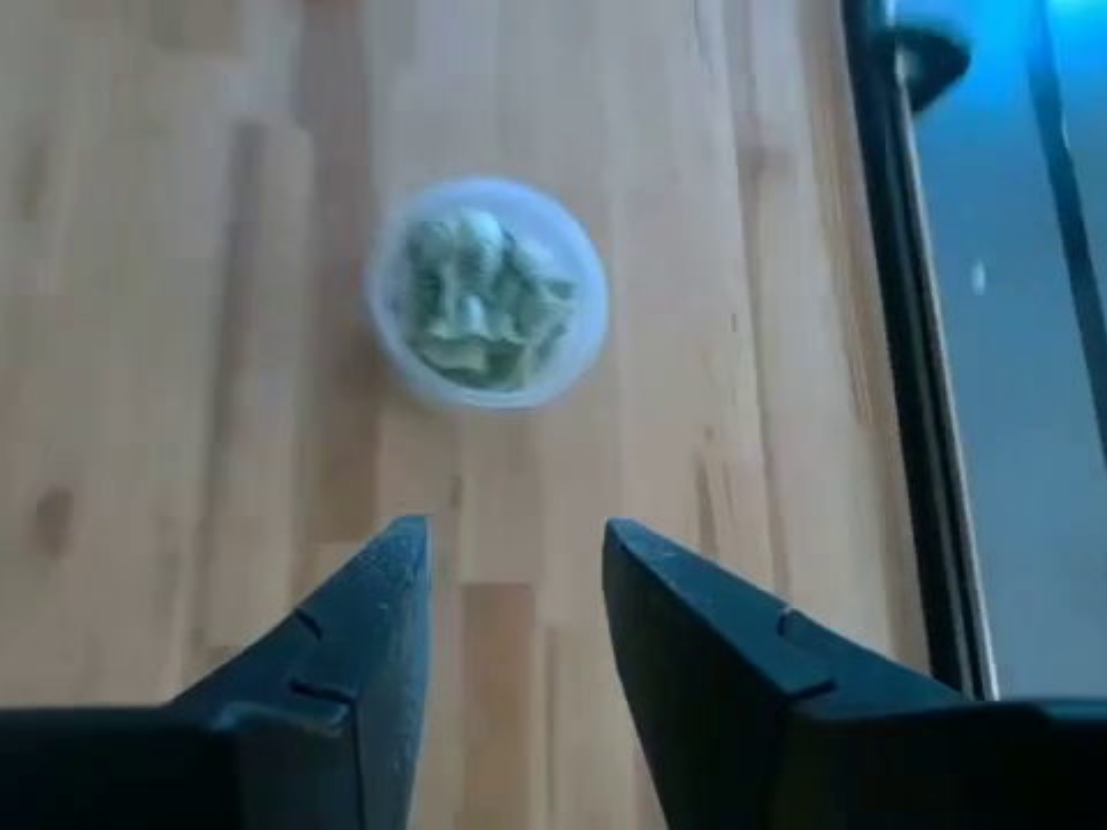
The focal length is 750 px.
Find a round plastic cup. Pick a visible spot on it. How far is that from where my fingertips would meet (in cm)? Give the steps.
Where the fingertips would meet: pixel (521, 545), depth ≈ 10.9 cm
Round plastic cup: pixel (531, 215), depth ≈ 34.2 cm
Forward = object depth - fingertip depth = 34.2 - 10.9 = 23.3 cm
Right of the fingertips ≈ 2.7 cm
Down from the fingertips ≈ -11.1 cm
Straight-line distance = √(forward² + right² + down²) = √(23.3² + 2.7² + (-11.1)²) = 25.9 cm
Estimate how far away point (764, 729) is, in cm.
6.2
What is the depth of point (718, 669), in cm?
7.0
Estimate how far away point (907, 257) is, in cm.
47.2
